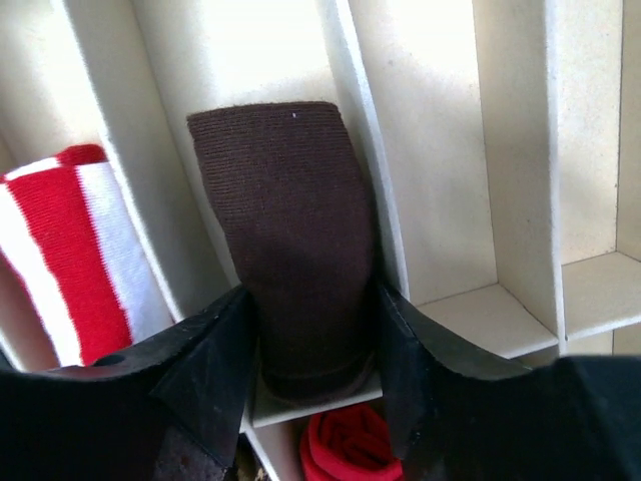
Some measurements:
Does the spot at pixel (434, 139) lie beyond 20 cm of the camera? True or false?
false

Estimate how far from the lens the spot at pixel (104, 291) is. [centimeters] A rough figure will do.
I'd say 11 cm.

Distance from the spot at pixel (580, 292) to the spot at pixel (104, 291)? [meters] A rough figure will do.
Roughly 0.17 m.

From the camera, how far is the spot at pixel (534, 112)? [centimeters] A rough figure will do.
Looks like 12 cm.

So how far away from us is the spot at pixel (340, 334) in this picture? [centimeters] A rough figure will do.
12 cm or so.

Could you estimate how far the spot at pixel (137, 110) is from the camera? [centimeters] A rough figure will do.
The depth is 11 cm.

